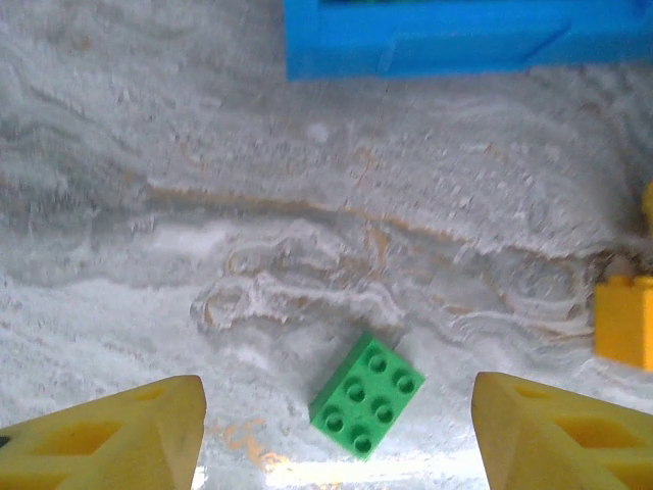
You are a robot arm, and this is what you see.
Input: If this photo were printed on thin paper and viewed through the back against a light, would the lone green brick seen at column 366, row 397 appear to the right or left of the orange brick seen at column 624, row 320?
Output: right
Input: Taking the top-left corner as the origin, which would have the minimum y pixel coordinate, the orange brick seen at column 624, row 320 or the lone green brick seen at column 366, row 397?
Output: the orange brick
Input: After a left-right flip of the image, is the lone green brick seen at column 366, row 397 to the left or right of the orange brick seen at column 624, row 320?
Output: right
